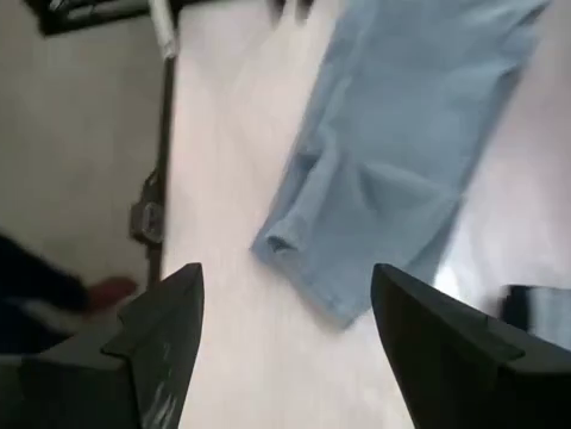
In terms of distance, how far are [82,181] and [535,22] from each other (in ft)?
5.178

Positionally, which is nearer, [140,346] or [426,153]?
[140,346]

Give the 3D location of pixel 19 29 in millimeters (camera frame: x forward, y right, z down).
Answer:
(1978, -1463, -1021)

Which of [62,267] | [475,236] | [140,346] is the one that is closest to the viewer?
[140,346]

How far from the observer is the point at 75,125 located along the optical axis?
167.9 centimetres

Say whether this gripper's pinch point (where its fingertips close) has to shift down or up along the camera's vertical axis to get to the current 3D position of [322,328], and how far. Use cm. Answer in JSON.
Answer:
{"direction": "down", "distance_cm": 11.4}

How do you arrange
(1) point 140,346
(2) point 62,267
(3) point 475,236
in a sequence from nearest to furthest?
1. (1) point 140,346
2. (3) point 475,236
3. (2) point 62,267

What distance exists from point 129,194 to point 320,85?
3.829 feet

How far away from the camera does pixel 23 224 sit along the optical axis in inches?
60.30

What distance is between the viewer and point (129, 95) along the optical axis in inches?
66.23

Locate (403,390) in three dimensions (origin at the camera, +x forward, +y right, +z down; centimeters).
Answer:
(9.1, 2.7, 4.1)

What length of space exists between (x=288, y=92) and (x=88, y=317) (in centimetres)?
112.2

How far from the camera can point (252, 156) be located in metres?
0.548

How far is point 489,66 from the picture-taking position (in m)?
0.518

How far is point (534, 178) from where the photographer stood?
47.8 centimetres

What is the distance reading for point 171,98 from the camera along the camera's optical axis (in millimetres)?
608

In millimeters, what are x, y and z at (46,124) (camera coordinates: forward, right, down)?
(1710, -1124, -424)

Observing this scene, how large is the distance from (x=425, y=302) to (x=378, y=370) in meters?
0.386

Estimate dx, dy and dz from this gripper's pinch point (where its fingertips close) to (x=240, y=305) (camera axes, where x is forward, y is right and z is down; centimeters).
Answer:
(36.7, -5.7, 9.5)

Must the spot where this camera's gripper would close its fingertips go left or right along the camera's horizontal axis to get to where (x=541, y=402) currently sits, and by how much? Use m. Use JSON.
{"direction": "right", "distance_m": 0.033}

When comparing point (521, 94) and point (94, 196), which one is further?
point (94, 196)

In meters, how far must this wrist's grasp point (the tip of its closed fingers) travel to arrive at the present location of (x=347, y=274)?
0.373

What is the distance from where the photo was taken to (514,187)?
18.82 inches

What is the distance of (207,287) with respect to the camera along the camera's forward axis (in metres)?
0.490

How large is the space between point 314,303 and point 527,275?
234 millimetres

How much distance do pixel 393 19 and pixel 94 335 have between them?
61.4cm

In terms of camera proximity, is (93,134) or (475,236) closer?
(475,236)
